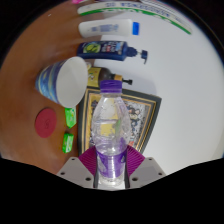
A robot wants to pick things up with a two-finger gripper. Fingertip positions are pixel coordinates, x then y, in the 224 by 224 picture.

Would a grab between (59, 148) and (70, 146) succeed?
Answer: Yes

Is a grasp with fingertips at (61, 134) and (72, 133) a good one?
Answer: Yes

